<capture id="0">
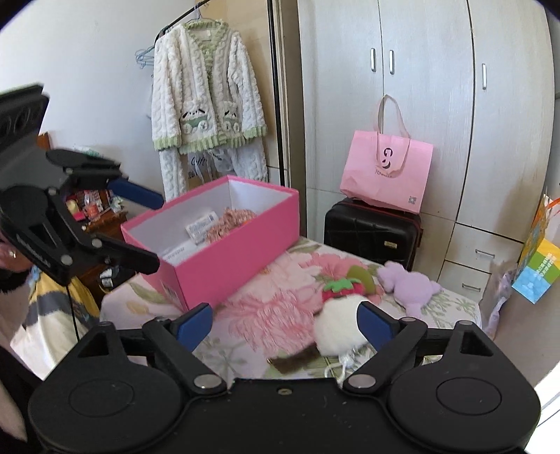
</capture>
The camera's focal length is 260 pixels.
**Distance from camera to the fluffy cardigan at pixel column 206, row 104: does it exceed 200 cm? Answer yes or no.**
No.

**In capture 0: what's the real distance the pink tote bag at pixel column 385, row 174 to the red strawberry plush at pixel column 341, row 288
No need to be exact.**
~64 cm

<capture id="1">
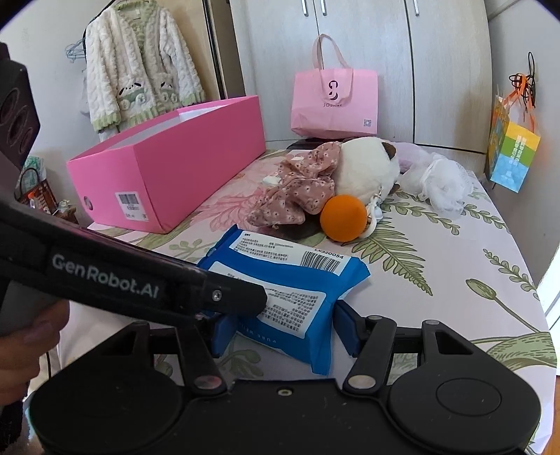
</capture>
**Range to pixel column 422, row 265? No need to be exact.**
Depth: 19 cm.

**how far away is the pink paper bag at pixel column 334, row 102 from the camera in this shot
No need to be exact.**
Roughly 81 cm.

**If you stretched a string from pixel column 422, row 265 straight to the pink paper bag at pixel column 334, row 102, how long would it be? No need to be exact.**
It's about 81 cm.

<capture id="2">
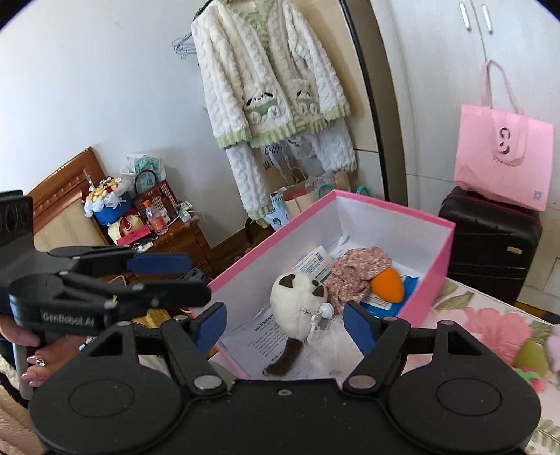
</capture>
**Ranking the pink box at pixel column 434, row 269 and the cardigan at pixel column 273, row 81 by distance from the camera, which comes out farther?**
The more distant is the cardigan.

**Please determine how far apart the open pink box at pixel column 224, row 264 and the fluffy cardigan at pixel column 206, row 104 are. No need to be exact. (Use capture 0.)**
I get 92 cm.

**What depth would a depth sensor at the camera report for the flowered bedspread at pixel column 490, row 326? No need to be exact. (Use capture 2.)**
Roughly 25 cm from the viewpoint.

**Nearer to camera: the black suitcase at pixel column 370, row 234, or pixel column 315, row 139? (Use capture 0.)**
Closer: the black suitcase at pixel column 370, row 234

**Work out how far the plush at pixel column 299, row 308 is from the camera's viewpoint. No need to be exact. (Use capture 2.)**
It's about 31 cm away.

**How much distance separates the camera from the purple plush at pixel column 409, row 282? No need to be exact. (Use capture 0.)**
It's about 38 cm away.

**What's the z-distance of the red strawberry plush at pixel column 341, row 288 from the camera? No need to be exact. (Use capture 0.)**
37 cm.

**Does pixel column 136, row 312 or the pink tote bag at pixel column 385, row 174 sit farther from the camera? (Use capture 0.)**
The pink tote bag at pixel column 385, row 174 is further away.

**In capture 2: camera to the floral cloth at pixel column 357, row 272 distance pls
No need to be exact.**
Maybe 32 cm.

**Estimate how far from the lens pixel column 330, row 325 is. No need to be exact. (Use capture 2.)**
That's 30 cm.

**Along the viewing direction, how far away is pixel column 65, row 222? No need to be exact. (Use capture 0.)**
Approximately 12 cm.

